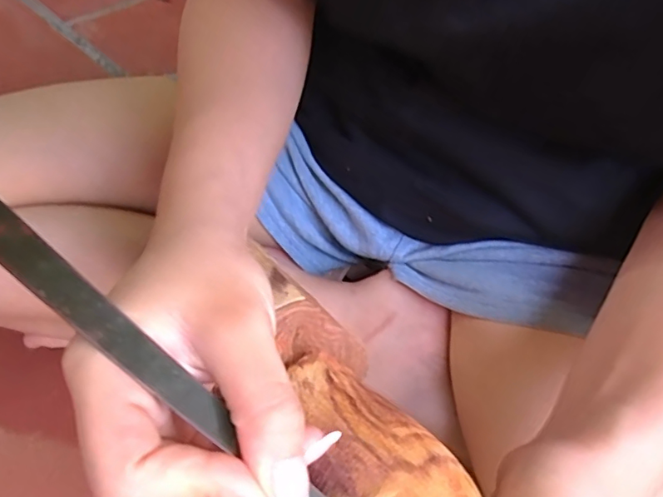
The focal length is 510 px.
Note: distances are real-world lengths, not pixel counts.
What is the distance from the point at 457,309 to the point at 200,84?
0.209 meters

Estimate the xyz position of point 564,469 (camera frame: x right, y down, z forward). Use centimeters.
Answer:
(7.6, 7.4, 17.3)

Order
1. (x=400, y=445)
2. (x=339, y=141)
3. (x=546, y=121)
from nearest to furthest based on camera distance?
1. (x=400, y=445)
2. (x=546, y=121)
3. (x=339, y=141)

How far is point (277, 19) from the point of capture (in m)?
0.303

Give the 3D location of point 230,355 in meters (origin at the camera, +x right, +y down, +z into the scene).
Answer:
(-0.031, 0.033, 0.152)

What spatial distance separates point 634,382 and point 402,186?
0.180m

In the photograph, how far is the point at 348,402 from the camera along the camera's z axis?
0.621 feet

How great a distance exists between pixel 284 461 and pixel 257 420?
15 mm

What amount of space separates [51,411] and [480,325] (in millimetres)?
331

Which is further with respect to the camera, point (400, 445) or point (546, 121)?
point (546, 121)

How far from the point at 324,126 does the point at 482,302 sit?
0.511 ft

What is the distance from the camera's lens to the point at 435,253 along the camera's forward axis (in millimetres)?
362

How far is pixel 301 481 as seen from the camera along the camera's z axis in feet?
0.482

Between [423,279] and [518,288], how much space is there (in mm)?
61

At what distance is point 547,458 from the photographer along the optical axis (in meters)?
0.180

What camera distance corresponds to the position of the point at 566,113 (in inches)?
10.20

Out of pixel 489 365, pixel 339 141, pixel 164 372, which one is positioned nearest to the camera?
pixel 164 372

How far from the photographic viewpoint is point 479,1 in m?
0.230

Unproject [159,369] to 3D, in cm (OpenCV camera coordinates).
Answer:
(-5.3, 3.7, 14.9)

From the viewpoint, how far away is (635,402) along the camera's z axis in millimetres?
202

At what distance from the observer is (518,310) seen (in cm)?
32.2

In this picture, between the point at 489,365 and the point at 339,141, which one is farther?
the point at 339,141

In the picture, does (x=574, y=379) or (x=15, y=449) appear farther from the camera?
(x=15, y=449)
